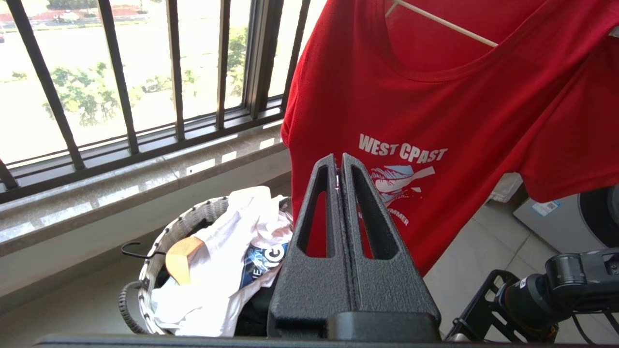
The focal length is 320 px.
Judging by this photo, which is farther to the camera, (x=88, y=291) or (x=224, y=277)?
(x=88, y=291)

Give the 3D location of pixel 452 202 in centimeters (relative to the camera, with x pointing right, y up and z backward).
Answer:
(25.4, -4.2, -55.5)

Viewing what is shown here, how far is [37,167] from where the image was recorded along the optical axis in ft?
3.039

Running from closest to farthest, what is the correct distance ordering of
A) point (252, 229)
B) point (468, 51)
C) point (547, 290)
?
1. point (468, 51)
2. point (547, 290)
3. point (252, 229)

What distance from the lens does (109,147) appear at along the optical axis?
40.02 inches

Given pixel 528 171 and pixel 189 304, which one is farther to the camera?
pixel 189 304

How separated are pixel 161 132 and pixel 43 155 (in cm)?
33.3

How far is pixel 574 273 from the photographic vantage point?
0.547 m

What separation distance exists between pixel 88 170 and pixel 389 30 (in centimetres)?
99.2

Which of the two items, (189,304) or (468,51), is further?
(189,304)

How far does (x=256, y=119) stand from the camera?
4.260ft

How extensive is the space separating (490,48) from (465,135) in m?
0.128

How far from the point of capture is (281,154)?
146.8 centimetres

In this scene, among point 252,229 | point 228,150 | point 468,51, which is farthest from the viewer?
point 228,150

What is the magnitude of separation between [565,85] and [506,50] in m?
0.086

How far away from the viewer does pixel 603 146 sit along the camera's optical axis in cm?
41.1

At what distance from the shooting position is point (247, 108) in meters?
1.309

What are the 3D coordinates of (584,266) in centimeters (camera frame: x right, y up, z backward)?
(48.3, -15.3, -54.6)

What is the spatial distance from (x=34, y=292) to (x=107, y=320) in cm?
25.5

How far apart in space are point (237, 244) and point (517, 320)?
66.4cm

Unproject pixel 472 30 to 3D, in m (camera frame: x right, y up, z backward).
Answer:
(0.217, 0.195, -0.412)

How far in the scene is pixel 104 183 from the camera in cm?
106.7

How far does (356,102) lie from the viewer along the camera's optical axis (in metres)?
0.504
